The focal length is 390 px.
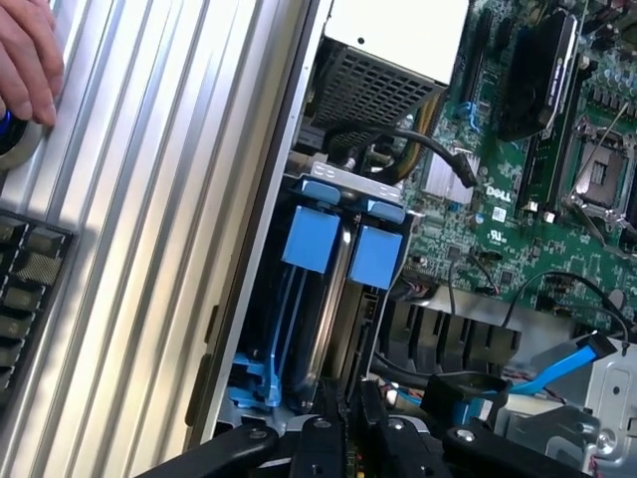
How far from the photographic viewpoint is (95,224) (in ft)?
0.987

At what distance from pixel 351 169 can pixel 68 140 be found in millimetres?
222

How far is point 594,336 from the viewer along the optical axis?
0.241 metres

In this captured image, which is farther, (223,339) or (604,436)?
(604,436)

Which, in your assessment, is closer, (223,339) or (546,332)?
(223,339)

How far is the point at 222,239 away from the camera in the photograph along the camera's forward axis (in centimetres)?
32.3

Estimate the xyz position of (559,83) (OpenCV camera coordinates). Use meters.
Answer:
(0.178, -0.118, 0.285)

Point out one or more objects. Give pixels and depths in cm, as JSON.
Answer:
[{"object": "disk", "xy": [339, 330], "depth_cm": 18.5}, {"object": "slatted table", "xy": [149, 199], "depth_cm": 31.0}]

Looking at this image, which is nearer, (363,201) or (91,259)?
(363,201)

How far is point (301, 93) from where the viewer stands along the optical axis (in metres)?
0.161

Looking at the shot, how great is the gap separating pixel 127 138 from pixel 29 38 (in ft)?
0.275

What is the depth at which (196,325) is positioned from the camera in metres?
0.318

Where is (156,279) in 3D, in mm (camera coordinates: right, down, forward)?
(-128, 28, 311)

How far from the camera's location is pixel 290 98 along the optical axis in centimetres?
15.9

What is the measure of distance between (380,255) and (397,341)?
0.092 metres

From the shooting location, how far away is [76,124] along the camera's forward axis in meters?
0.298

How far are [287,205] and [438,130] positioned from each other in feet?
0.706

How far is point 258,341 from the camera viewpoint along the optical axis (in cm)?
20.9
